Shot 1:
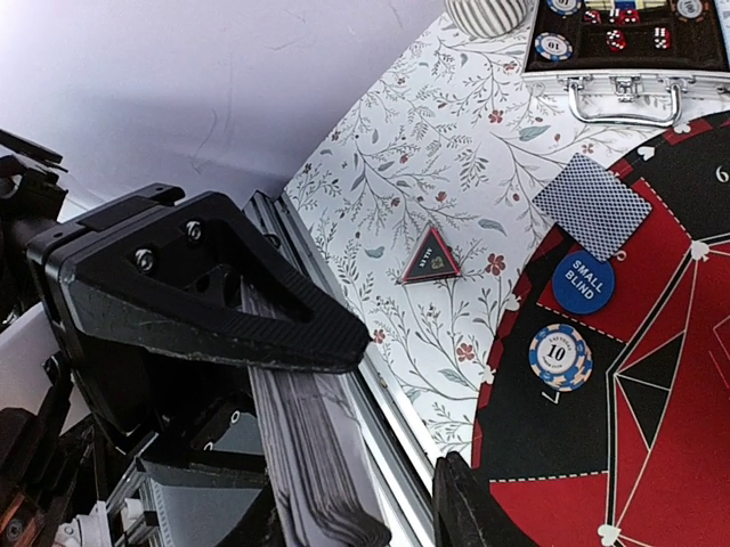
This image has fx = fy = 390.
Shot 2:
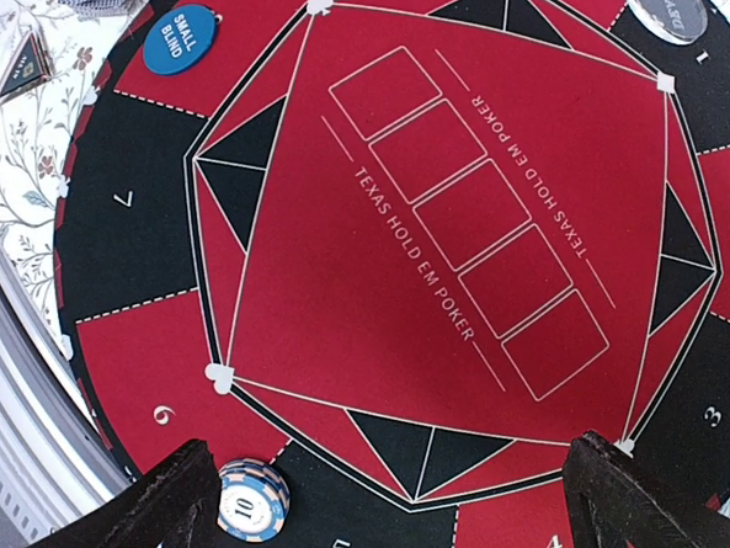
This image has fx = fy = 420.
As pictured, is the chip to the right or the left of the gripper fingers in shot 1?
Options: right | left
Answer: right
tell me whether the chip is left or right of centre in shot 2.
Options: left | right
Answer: left
